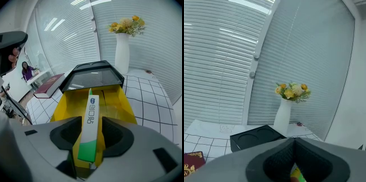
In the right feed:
I'm checking: pixel (x=274, y=135) further than 800 millimetres from the camera? Answer: No.
need distance pixel (x=297, y=44) to pixel (x=233, y=31) Answer: 432 millimetres.
Could you estimate how far pixel (x=327, y=106) is from the camera? Answer: 853 millimetres.
Relative to the camera, is pixel (x=354, y=99) farther off than pixel (x=297, y=44)? Answer: Yes.
Which of these is closer to the viewer: pixel (x=331, y=107) or pixel (x=233, y=31)? Answer: Pixel (x=233, y=31).
how far away is pixel (x=270, y=83) from the camera in this shot Answer: 581 millimetres.
